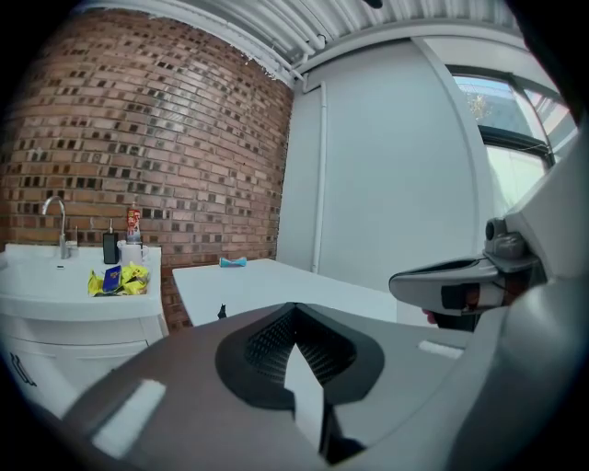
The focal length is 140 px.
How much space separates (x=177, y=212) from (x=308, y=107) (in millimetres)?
1368

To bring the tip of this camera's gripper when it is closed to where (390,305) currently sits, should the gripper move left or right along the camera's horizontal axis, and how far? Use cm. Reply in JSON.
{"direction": "right", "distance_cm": 33.6}

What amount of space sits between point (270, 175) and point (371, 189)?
75.9 cm

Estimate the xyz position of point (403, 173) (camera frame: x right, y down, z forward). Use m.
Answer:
(0.602, -0.338, 0.613)

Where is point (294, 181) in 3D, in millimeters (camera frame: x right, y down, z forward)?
(-3, -439, 1107)

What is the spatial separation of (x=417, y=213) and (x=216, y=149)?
3.959 ft

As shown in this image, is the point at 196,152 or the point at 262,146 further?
the point at 262,146

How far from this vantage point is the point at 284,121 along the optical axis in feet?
3.611

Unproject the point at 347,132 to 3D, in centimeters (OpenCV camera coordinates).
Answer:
(36.9, -71.0, 80.6)

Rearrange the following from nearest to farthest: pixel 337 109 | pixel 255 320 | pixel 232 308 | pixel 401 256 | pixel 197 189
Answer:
pixel 255 320 < pixel 232 308 < pixel 401 256 < pixel 197 189 < pixel 337 109

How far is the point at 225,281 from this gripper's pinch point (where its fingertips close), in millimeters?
508

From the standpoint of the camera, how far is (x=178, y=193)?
0.600 metres

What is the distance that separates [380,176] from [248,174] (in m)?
0.861

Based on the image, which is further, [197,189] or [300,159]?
[300,159]

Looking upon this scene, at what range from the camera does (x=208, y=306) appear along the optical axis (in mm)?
320

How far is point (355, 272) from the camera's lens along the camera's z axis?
2.579 feet

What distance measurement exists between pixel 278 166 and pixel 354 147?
633mm

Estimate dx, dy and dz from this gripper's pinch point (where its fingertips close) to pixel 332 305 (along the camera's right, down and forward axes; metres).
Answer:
(0.116, 0.179, 0.303)

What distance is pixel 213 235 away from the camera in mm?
782

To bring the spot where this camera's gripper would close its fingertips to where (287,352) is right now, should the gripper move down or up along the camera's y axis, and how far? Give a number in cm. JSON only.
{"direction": "down", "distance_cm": 2.9}

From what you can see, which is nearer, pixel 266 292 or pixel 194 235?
pixel 266 292

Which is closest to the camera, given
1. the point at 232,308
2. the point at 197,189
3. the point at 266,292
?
the point at 232,308

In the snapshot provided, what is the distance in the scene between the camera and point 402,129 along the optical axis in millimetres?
581

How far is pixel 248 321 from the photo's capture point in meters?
0.067

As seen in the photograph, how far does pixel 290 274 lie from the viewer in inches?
27.38

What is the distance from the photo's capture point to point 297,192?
108.2cm

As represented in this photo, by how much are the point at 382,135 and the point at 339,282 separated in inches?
35.70
